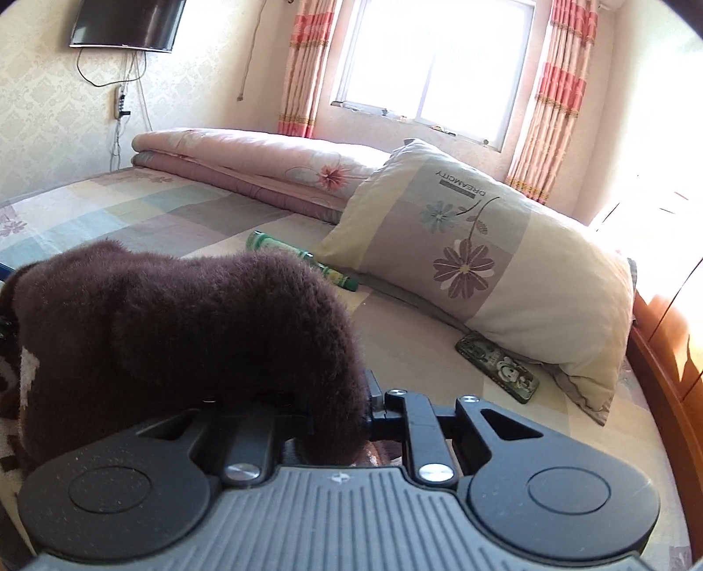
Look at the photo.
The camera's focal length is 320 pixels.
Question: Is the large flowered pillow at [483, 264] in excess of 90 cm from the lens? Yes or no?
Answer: no

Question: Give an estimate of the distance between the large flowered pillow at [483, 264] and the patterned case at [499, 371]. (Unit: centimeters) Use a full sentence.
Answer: The estimated distance from the patterned case at [499, 371] to the large flowered pillow at [483, 264] is 18.1 cm.

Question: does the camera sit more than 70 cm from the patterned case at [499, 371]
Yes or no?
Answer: no

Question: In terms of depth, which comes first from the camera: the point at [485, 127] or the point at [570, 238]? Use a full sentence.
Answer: Looking at the point at [485, 127] and the point at [570, 238], what sits nearer the lens is the point at [570, 238].

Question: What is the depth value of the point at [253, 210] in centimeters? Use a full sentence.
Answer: The picture puts the point at [253, 210] at a depth of 87.8 cm.

